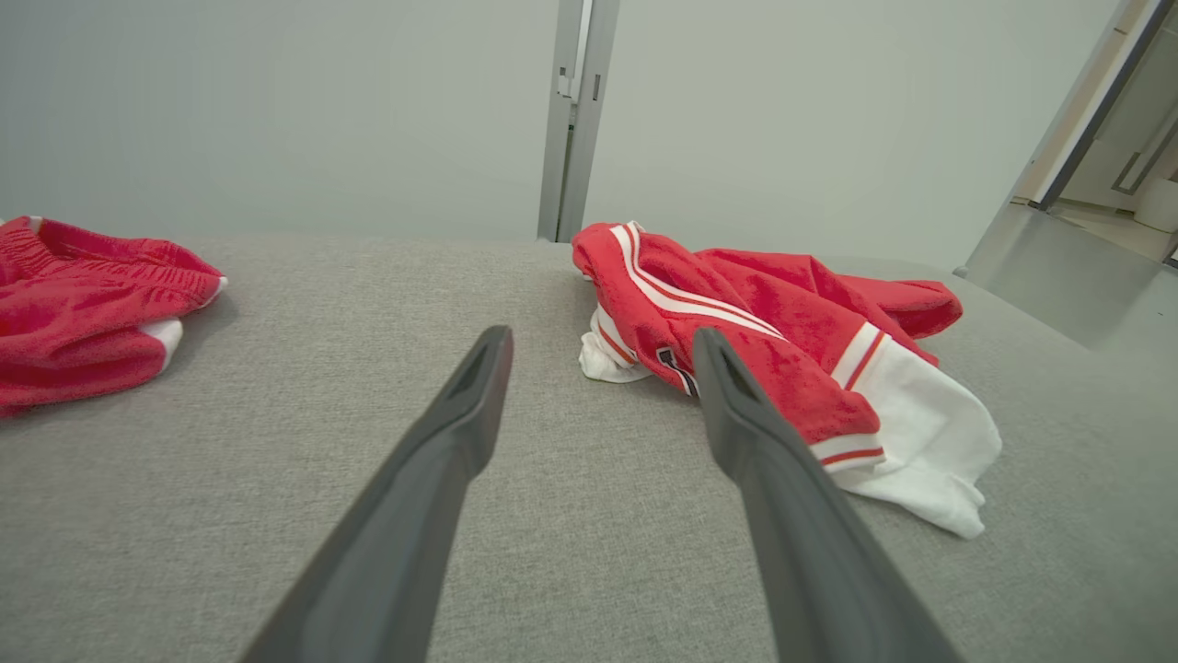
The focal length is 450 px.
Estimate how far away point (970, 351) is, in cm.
39.8
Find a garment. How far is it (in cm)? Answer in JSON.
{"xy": [820, 328], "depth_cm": 27.1}
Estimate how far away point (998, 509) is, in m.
0.25
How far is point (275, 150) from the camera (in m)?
0.60
